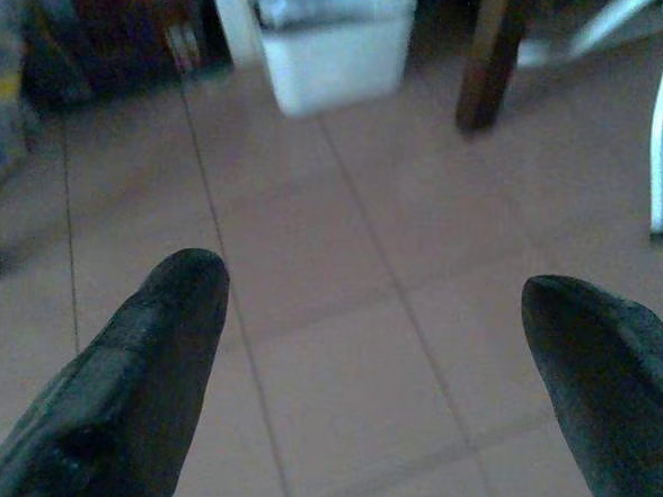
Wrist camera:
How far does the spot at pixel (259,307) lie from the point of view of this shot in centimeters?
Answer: About 82.0cm
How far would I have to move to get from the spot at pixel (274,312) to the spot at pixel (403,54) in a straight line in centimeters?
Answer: About 60.5cm
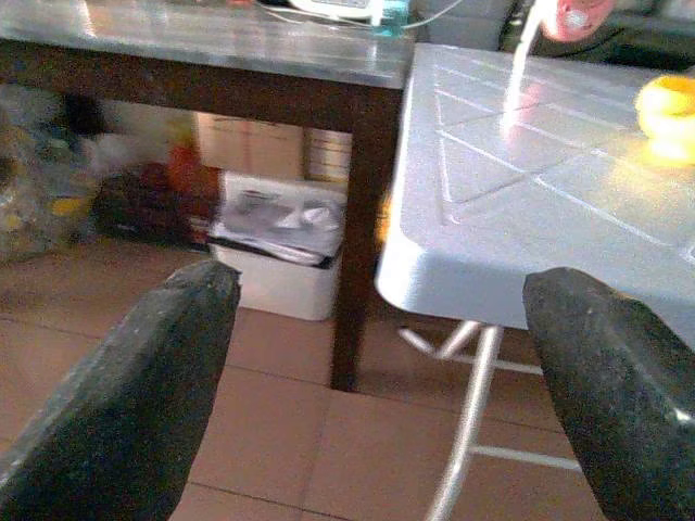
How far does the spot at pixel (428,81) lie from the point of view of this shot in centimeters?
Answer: About 51.9cm
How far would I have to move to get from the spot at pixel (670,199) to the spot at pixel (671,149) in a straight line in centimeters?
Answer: About 12.6cm
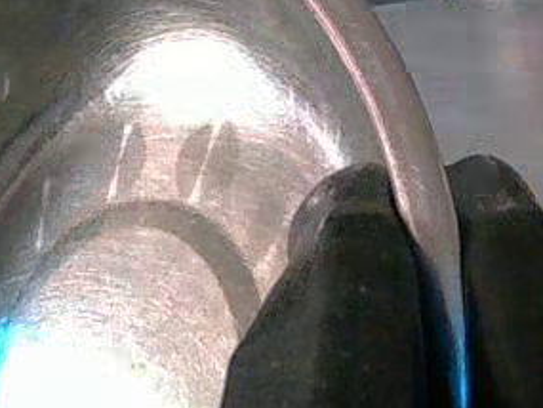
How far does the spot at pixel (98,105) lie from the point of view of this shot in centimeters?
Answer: About 16.5cm
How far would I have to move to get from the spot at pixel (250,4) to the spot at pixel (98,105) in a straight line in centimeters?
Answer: About 5.4cm
